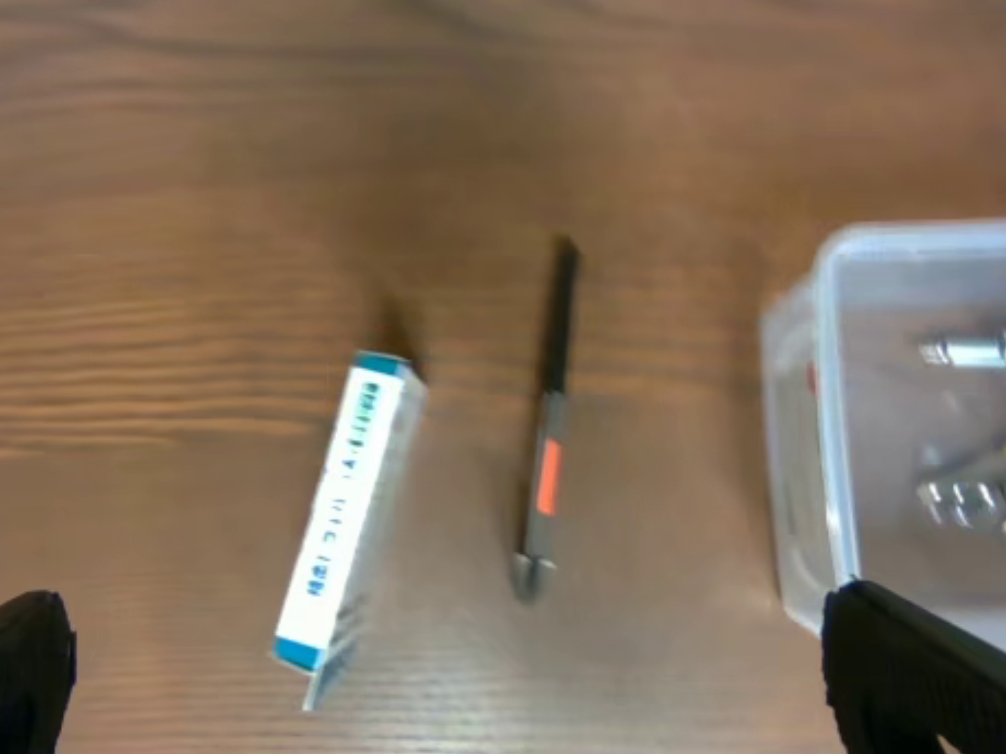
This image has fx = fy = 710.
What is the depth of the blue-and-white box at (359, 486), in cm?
29.3
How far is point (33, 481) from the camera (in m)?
0.384
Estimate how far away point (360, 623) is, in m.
0.361
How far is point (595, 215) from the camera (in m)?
0.399
